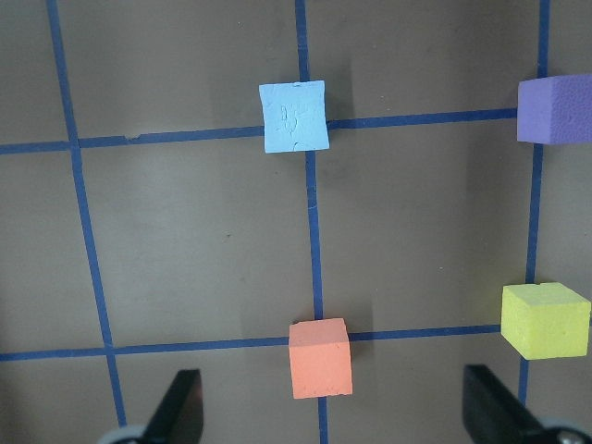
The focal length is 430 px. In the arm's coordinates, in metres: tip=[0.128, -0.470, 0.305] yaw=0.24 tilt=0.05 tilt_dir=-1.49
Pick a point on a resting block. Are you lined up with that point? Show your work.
Resting block: pixel (546, 316)
Where the gripper would land: (311, 229)
Offset right in the picture ≈ 0.227 m
Offset up in the picture ≈ -0.081 m
Picture right, in the arm's axes = (cos(yaw), sin(yaw)) = (cos(0.24), sin(0.24)) = (0.971, 0.238)
Picture up, in the arm's axes = (-sin(yaw), cos(yaw)) = (-0.238, 0.971)
Move = offset right × picture right + offset up × picture up = 0.227 × (0.971, 0.238) + (-0.081) × (-0.238, 0.971) = (0.240, -0.025) m
Target = tip + move = (0.128, -0.470) + (0.240, -0.025) = (0.368, -0.495) m
Distance to move = √(0.240² + (-0.025)²) = 0.241 m
Lined up (within 0.02 m)? 0.241 ≥ 0.02, so no
